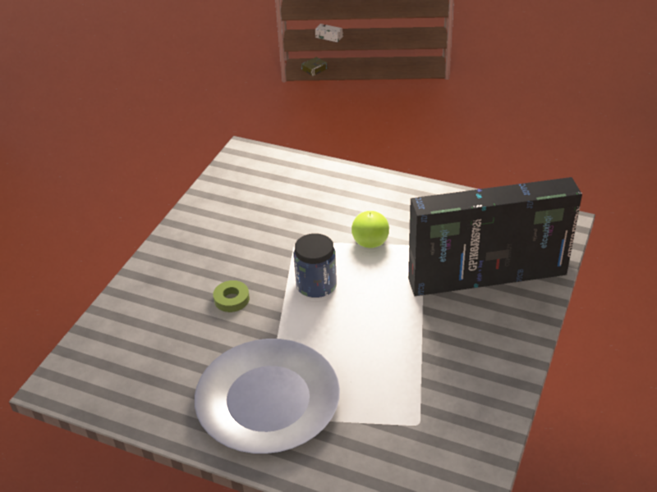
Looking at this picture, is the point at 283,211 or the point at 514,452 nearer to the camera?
the point at 514,452

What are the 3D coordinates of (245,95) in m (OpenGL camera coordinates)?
(-0.340, 0.615, -3.662)

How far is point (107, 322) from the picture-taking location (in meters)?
1.742

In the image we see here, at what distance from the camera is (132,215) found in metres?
3.113

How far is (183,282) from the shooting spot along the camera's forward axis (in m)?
1.818

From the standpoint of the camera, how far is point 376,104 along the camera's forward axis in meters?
3.575

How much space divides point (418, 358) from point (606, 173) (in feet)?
5.939

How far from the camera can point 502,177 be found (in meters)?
3.192

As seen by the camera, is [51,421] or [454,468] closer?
[454,468]

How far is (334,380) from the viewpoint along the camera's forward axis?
5.219ft

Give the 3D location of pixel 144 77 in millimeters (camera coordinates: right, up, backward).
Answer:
(-781, 714, -3798)

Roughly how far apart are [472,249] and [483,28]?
8.319 ft

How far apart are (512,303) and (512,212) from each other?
19.3 cm

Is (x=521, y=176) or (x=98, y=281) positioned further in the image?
(x=521, y=176)

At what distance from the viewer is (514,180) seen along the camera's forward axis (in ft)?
10.419

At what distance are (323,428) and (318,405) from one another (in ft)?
0.187

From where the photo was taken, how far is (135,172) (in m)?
3.297
